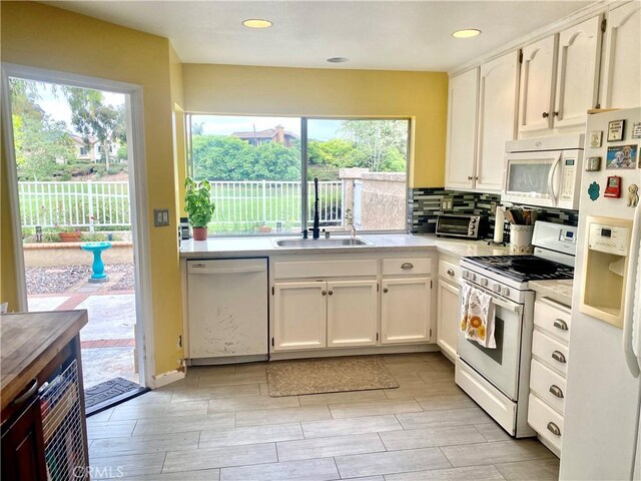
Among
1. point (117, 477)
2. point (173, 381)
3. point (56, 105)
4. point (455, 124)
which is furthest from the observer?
point (455, 124)

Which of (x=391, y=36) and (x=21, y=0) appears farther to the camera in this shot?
(x=391, y=36)

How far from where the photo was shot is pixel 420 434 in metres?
2.58

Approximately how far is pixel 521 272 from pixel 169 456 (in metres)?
2.17

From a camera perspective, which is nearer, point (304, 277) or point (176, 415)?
point (176, 415)

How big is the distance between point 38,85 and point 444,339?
3240 millimetres

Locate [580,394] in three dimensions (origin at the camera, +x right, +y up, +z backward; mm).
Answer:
(1110, -656, -1927)

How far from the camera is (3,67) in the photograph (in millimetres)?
2258

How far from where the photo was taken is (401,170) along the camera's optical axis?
13.9 ft

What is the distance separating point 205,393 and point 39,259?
176 centimetres

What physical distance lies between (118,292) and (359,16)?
4.08 meters

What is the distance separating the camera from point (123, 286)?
5270 mm

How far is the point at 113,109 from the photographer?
2971 millimetres

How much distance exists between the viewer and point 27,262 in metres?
2.90

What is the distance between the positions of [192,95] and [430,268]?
2.39 metres

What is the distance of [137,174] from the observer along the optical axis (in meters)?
2.90

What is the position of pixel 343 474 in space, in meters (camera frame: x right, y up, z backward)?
(0.11, -1.15, -2.23)

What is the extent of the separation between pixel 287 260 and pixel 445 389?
145cm

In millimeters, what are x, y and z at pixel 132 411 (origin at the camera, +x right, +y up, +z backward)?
(-1169, -1063, -2811)

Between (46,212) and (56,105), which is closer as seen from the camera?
(56,105)

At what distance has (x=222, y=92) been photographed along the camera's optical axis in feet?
12.3

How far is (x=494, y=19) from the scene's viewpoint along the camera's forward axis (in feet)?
8.59

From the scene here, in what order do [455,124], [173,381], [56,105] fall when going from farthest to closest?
[455,124]
[173,381]
[56,105]
